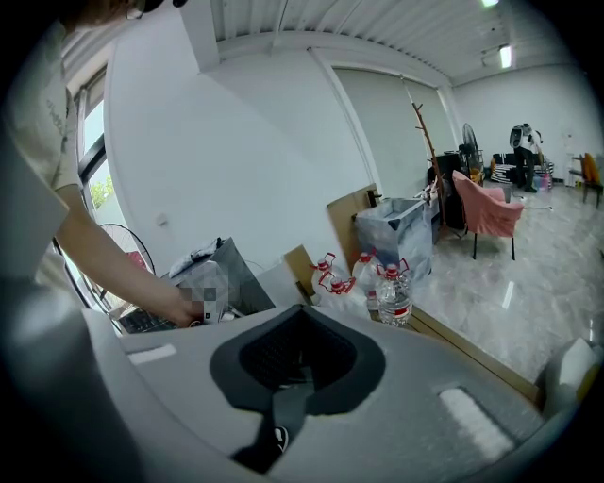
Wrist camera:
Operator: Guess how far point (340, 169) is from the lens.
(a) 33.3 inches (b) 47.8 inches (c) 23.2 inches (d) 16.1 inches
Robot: (b) 47.8 inches
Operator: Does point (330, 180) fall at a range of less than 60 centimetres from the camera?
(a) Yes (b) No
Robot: (b) No
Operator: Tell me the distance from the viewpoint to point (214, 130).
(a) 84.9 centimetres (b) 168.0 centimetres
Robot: (a) 84.9 centimetres
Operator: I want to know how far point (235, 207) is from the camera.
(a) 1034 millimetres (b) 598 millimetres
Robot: (a) 1034 millimetres
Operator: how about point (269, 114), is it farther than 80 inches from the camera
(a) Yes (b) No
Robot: (b) No
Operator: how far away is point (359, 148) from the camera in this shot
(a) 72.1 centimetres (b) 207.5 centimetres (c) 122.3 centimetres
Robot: (c) 122.3 centimetres
